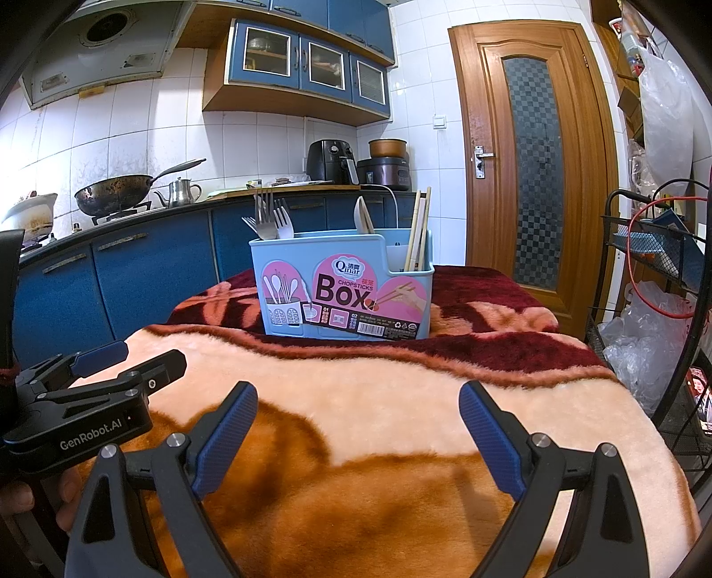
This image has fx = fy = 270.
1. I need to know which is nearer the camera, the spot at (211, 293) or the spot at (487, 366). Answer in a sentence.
Looking at the spot at (211, 293) and the spot at (487, 366), what sits nearer the lens is the spot at (487, 366).
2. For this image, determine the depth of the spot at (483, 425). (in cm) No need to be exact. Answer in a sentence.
The distance from the camera to the spot at (483, 425) is 9 centimeters.
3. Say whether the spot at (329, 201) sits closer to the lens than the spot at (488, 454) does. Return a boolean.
false
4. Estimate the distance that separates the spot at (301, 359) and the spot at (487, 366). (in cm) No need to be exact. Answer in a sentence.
In the real scene, the spot at (301, 359) and the spot at (487, 366) are separated by 17 centimeters, point to point.
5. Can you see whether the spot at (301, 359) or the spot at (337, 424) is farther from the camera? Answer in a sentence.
Of the spot at (301, 359) and the spot at (337, 424), the more remote from the camera is the spot at (301, 359).
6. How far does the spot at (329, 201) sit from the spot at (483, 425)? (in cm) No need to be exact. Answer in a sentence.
The spot at (329, 201) lies at a distance from the spot at (483, 425) of about 107 centimeters.
